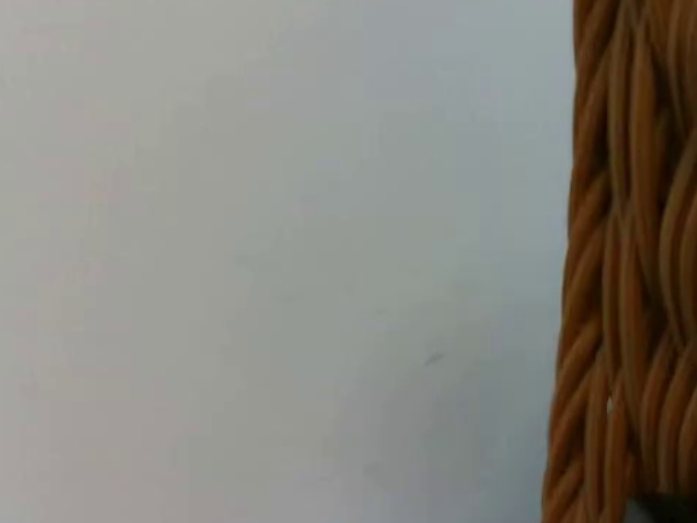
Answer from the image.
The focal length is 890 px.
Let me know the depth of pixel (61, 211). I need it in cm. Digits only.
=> 27.5
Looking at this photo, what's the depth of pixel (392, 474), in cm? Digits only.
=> 34.5
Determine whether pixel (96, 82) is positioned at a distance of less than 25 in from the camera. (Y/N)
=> Y.
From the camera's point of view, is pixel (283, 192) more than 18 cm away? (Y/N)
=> Y.
